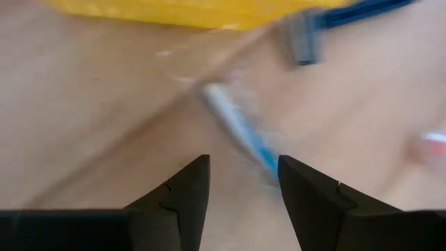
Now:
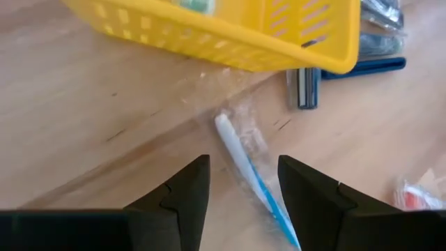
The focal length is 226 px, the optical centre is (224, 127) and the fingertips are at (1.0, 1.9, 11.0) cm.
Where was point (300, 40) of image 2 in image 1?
out of view
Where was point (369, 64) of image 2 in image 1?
[374, 3]
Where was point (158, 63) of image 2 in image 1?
[134, 37]
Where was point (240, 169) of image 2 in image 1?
[239, 139]
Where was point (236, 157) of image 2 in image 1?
[233, 128]
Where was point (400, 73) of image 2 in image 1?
[412, 9]
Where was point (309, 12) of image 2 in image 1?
out of view
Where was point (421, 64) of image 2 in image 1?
out of view
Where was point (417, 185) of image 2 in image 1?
[439, 134]
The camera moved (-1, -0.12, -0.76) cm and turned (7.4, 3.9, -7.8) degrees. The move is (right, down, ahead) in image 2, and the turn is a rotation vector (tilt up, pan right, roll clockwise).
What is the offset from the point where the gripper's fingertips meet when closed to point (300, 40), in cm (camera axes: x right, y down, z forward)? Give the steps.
Same point in image 1: out of view, so can't triangulate
Depth ~ 10.4 cm
Right of the camera = (x - centre x) * depth / focal length = (300 - 224) * 10.4 / 226 = 3.5 cm
Down from the camera = (y - centre y) * depth / focal length = (40 - 127) * 10.4 / 226 = -4.0 cm
From the fingertips = (right, down, depth) - fingertips = (3.5, -4.0, 10.4) - (1.0, 1.9, 11.0) = (2.5, -5.9, -0.6) cm
Between the fingers? no
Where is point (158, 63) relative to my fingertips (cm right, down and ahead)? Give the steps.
Same point in image 1: (134, 37)
Lens distortion: small
With the camera's turn undone = (134, 37) rotated by (-7.4, -3.9, 7.8) degrees = (131, 55)
Parallax in x = 131 - 158 = -27 px
Pixels from centre = 131 - 224 = -93 px
Depth = (focal length * move right - pixels from centre * move ahead) / parallax = (226 * (-1) - (-93) * (-0.76)) / (-27) = (-226 - 70.68) / (-27) = -296.68 / (-27) = 11.0 cm
Right of the camera = (x - centre x) * depth / focal length = (158 - 224) * 11.0 / 226 = -3.2 cm
Down from the camera = (y - centre y) * depth / focal length = (63 - 127) * 11.0 / 226 = -3.1 cm
From the fingertips = (right, down, depth) - fingertips = (-3.2, -3.1, 11.0) - (1.0, 1.9, 11.0) = (-4.2, -5.0, 0.0) cm
Between the fingers? no
